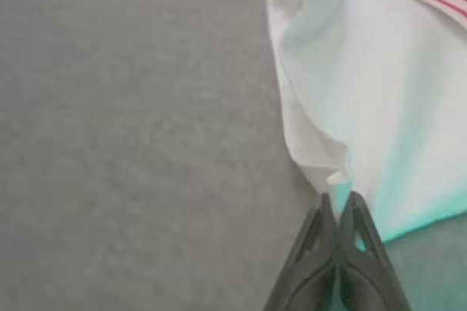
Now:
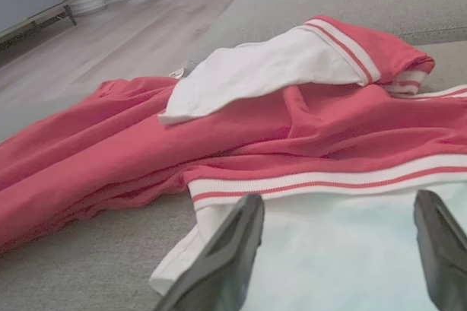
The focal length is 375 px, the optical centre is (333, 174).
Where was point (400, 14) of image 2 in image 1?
out of view
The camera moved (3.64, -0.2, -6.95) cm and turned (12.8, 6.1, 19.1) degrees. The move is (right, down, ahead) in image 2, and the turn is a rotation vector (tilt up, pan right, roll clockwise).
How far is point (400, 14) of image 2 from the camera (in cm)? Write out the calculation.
In image 1: out of view, so can't triangulate
Estimated depth ≈ 52.9 cm
